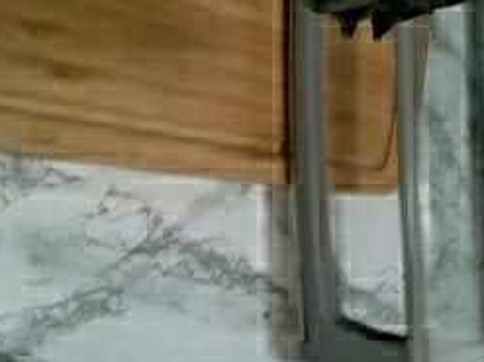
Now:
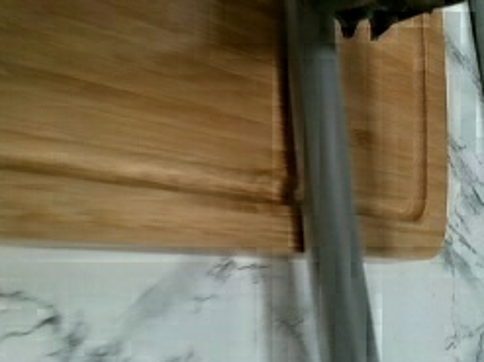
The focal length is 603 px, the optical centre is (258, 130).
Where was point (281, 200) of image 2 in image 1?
[278, 153]
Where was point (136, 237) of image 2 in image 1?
[190, 169]
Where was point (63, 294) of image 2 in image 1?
[151, 196]
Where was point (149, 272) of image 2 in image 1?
[199, 189]
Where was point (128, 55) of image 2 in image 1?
[190, 67]
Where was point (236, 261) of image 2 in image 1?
[251, 187]
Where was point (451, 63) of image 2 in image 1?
[440, 54]
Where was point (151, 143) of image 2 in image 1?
[201, 117]
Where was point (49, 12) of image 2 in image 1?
[147, 45]
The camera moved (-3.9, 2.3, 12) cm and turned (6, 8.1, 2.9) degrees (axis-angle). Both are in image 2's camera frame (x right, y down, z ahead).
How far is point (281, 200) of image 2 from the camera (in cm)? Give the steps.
Same point in image 1: (278, 153)
Lens distortion: small
Corrected for the turn = (278, 153) rotated by (-6, -8.1, -2.9) degrees = (195, 218)
Parallax in x = 195 − 281 = -86 px
Pixels from centre = 195 − 258 = -63 px
Depth = (focal length × move right − pixels from centre × move ahead) / parallax = (603 × (-3.9) − (-63) × 12) / (-86) = (-2351.7 − (-756)) / (-86) = -1595.7 / (-86) = 18.6 cm
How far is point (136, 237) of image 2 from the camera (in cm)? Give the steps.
Same point in image 1: (190, 169)
Lens distortion: small
Corrected for the turn = (190, 169) rotated by (-6, -8.1, -2.9) degrees = (104, 241)
Parallax in x = 104 − 136 = -32 px
Pixels from centre = 104 − 258 = -154 px
Depth = (focal length × move right − pixels from centre × move ahead) / parallax = (603 × (-3.9) − (-154) × 12) / (-32) = (-2351.7 − (-1848)) / (-32) = -503.7 / (-32) = 15.7 cm
